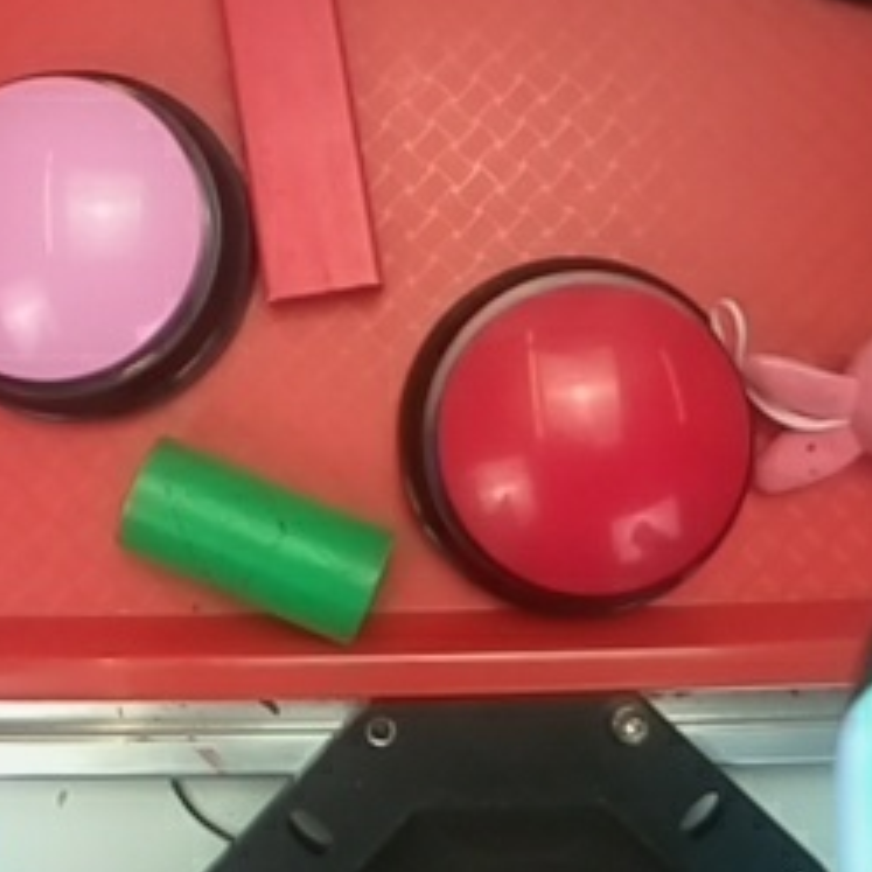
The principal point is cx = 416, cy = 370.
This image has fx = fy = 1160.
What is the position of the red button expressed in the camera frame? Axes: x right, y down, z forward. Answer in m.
0.039, 0.014, 0.263
